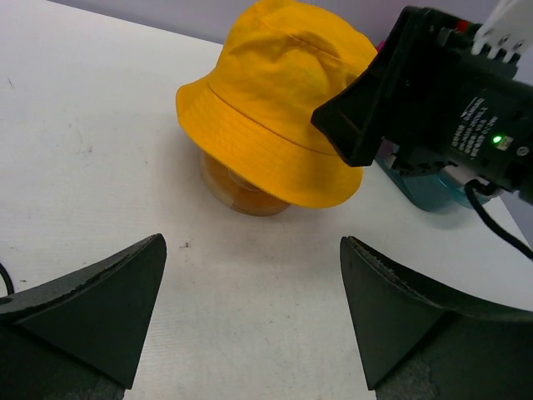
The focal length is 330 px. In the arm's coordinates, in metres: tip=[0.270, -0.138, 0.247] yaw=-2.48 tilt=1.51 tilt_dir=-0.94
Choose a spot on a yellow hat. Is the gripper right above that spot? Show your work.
Yellow hat: at (291, 54)
Spot straight below the gripper: (171, 344)
Offset right in the image ≈ 0.031 m
Offset up in the image ≈ 0.191 m
Image right, in the arm's axes = (cos(yaw), sin(yaw)) = (cos(-2.48), sin(-2.48)) = (-0.789, -0.614)
Image up, in the arm's axes = (-sin(yaw), cos(yaw)) = (0.614, -0.789)
Move = offset right * image right + offset up * image up = 0.031 * (-0.789, -0.614) + 0.191 * (0.614, -0.789) = (0.093, -0.170) m
Target = tip + move = (0.270, -0.138) + (0.093, -0.170) = (0.363, -0.308) m
Distance to move = sqrt(0.093^2 + (-0.170)^2) = 0.194 m
Lined up (within 0.02 m)? 0.194 >= 0.02, so no
